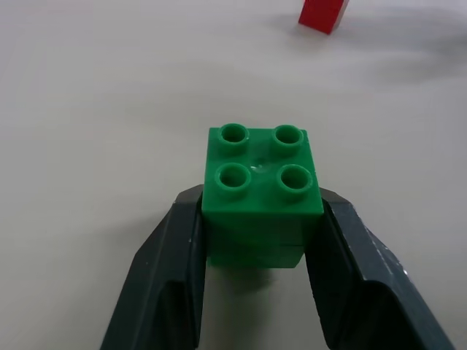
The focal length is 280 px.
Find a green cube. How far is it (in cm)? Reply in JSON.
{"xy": [262, 191], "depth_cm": 7.5}
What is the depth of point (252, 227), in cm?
7.6
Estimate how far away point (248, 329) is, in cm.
8.2
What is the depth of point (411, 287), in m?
0.06
